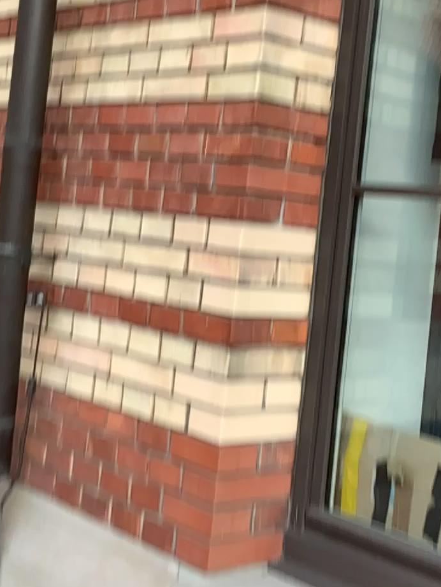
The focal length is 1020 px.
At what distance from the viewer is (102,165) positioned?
269 centimetres

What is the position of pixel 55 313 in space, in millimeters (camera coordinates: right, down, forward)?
(-453, 52, 2837)

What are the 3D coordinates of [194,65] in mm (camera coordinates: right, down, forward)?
(-65, -555, 2438)

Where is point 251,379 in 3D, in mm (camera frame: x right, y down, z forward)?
(71, 197, 2365)

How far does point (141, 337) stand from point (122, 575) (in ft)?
1.82

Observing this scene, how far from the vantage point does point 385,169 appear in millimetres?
2663

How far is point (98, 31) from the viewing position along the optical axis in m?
2.72

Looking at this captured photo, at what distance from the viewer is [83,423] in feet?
8.93

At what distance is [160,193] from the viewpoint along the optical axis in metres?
2.51

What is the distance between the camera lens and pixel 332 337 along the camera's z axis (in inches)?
95.9

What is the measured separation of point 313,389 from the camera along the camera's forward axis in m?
2.43

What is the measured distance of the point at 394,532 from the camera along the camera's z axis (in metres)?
2.32

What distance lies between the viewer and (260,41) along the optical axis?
7.48 feet
